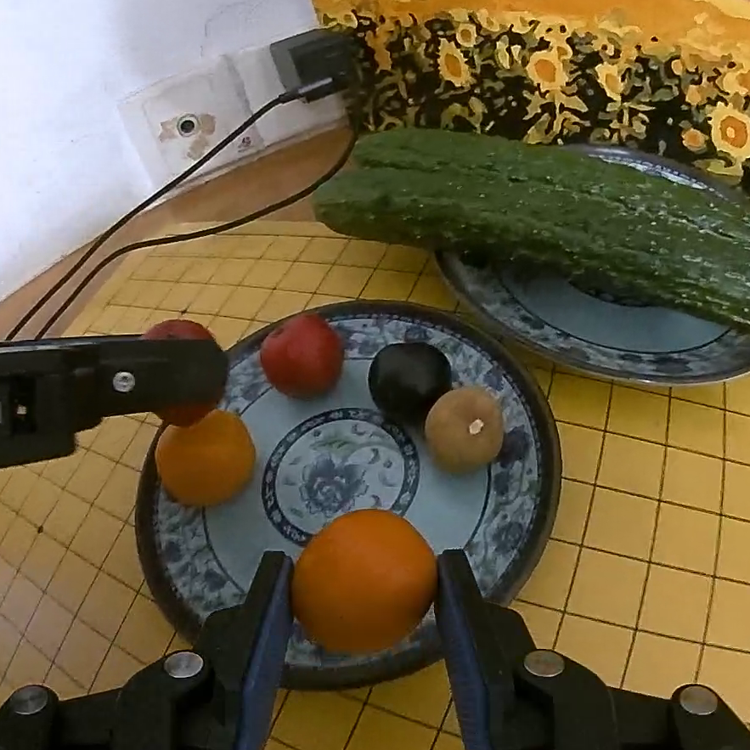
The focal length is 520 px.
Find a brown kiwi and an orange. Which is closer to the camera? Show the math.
Brown kiwi: at (462, 430), depth ~ 15.5 cm
Orange: at (363, 583), depth ~ 10.4 cm
Depths: 10.4 < 15.5
Closer to the camera: orange
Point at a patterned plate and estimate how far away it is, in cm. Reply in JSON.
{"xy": [330, 456], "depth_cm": 18.7}
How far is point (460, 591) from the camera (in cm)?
9.9
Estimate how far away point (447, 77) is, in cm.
27.6
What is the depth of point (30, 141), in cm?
28.2
